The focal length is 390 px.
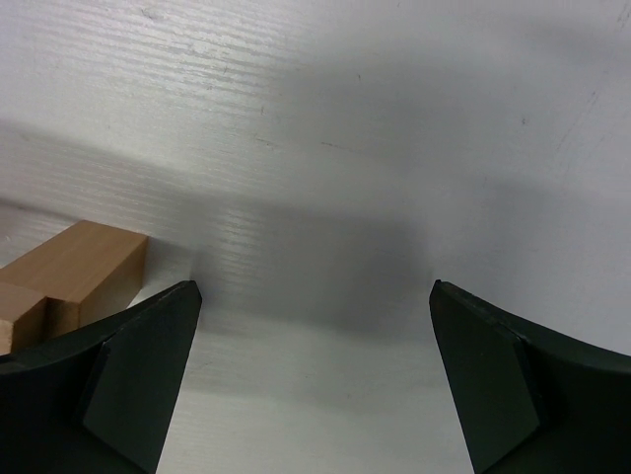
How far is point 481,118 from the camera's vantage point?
5.18 inches

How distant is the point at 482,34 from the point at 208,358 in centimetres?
15.6

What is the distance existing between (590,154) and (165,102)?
0.487 feet

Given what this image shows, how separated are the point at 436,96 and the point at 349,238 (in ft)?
0.187

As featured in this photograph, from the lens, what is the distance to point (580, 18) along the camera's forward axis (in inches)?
4.79

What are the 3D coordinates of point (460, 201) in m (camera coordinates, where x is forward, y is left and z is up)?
(0.141, -0.054, 0.012)

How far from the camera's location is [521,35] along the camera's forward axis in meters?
0.123

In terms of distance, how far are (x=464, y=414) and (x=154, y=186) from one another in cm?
12.5

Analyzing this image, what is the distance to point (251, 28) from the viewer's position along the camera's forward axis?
120 millimetres

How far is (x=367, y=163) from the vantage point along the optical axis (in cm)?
13.6

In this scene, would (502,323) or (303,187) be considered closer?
(502,323)

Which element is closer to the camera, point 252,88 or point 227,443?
point 252,88

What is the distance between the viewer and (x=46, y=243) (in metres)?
0.119

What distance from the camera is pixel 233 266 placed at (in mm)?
147

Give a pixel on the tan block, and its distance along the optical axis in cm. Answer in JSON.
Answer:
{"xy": [72, 276], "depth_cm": 10.8}

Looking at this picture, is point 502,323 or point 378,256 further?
point 378,256

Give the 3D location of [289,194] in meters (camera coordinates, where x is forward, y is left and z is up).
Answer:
(0.138, 0.008, 0.015)

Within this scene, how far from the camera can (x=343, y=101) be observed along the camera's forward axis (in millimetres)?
128
